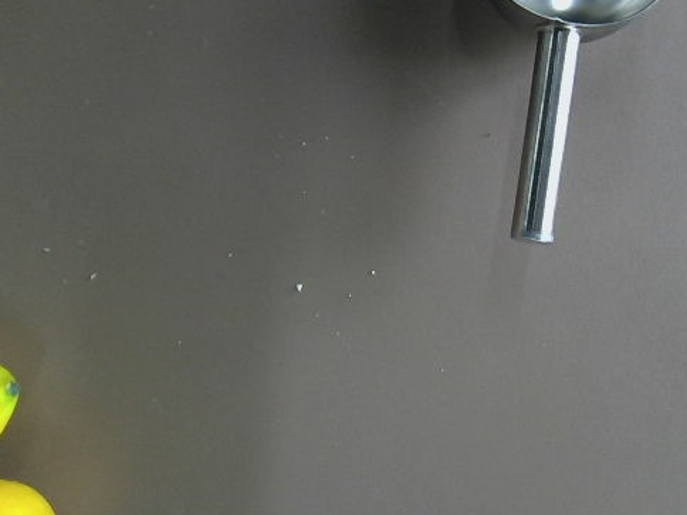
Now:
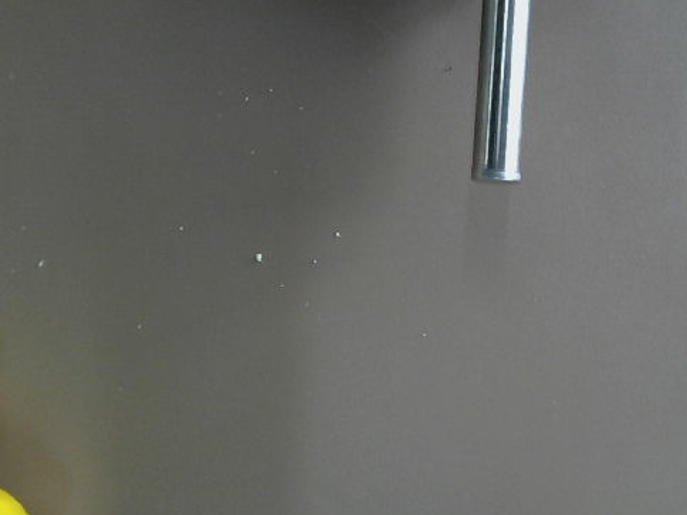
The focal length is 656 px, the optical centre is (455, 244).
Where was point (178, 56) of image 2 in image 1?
[246, 99]
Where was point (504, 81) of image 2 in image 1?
[546, 156]
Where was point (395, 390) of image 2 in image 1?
[410, 419]
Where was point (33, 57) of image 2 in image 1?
[110, 86]
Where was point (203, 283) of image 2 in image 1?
[245, 306]
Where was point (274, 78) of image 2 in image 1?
[331, 128]
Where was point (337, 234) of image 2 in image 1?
[372, 272]
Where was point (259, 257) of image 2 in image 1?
[299, 287]
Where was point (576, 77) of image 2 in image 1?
[597, 153]
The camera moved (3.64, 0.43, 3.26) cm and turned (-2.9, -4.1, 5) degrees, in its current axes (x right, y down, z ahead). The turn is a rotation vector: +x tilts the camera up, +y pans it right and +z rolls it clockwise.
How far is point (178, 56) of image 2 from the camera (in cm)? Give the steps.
Same point in image 1: (246, 99)
Lens distortion: small
With the camera's turn undone = (246, 99) rotated by (2.9, 4.1, -5) degrees = (281, 84)
Shift in x = 281 − 178 = 103 px
Pixels from centre = 281 − 455 = -174 px
Depth = (focal length × move right − pixels from centre × move ahead) / shift = (656 × 3.64 − (-174) × 3.26) / 103 = (2387.84 − (-567.24)) / 103 = 2955.08 / 103 = 28.7 cm
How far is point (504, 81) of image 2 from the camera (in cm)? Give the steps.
Same point in image 1: (546, 156)
Lens distortion: small
With the camera's turn undone = (546, 156) rotated by (2.9, 4.1, -5) degrees = (586, 111)
Shift in x = 586 − 504 = 82 px
Pixels from centre = 586 − 455 = 131 px
Depth = (focal length × move right − pixels from centre × move ahead) / shift = (656 × 3.64 − 131 × 3.26) / 82 = (2387.84 − 427.06) / 82 = 1960.78 / 82 = 23.9 cm
